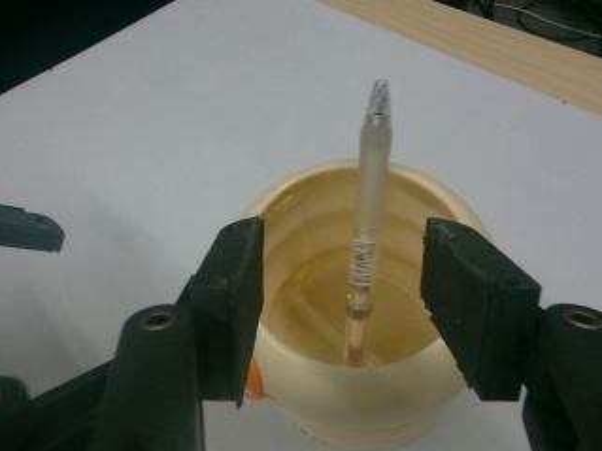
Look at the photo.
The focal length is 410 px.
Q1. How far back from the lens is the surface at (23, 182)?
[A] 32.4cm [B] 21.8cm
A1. [A] 32.4cm

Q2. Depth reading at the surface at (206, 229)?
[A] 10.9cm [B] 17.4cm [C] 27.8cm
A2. [C] 27.8cm

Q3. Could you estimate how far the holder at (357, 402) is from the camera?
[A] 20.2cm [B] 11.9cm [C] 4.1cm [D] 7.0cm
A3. [B] 11.9cm

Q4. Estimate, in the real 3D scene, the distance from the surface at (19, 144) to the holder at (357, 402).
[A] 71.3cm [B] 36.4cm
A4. [B] 36.4cm

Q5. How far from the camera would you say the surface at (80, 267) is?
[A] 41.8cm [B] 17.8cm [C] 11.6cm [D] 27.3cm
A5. [D] 27.3cm

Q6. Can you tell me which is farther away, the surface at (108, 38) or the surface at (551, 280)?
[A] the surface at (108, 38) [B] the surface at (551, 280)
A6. [A] the surface at (108, 38)

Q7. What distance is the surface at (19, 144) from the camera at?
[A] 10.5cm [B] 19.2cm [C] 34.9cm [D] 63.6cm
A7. [C] 34.9cm

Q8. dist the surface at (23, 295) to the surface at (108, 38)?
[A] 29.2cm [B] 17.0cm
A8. [A] 29.2cm

